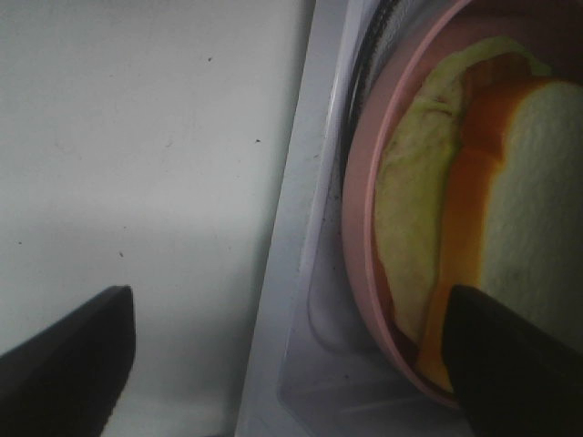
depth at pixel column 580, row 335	22 centimetres
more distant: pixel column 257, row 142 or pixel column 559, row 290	Pixel column 257, row 142
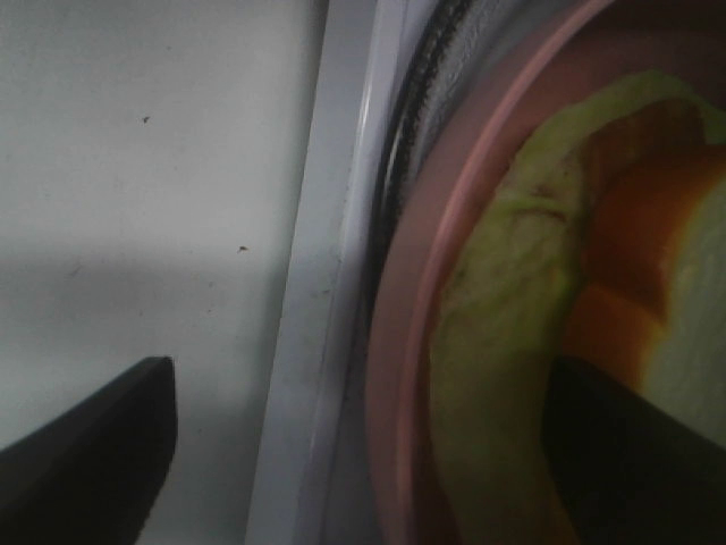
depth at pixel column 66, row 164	15 centimetres
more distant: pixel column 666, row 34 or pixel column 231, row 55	Pixel column 231, row 55
